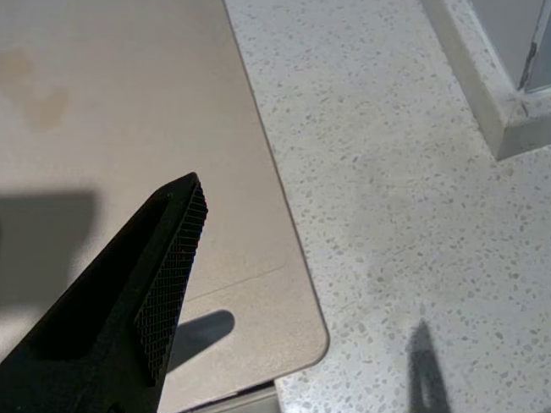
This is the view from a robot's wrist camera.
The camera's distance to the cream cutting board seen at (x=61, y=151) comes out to 41 centimeters.
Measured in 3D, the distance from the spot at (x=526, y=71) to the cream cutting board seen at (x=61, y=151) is 31 centimeters.
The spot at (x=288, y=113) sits 39 centimeters from the camera.
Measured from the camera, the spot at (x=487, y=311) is 30 centimeters away.
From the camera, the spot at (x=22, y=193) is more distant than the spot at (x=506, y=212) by 8 centimeters.
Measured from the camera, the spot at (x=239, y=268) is 34 centimeters away.
